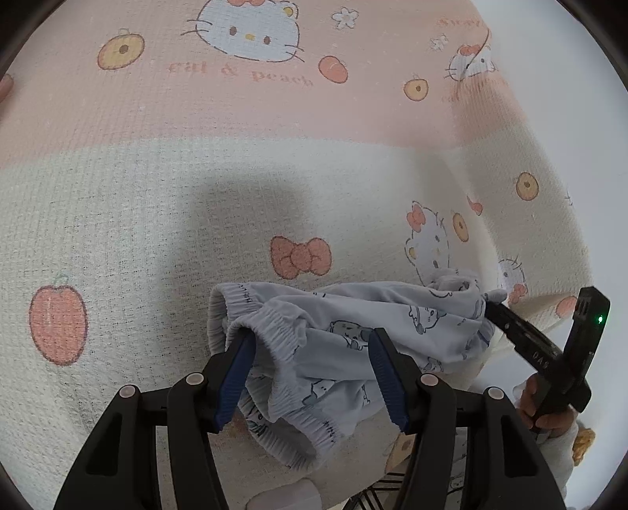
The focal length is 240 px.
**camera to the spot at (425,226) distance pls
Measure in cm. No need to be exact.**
about 31 cm

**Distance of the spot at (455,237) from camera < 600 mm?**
yes

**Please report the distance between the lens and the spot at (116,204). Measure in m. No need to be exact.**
about 0.13 m

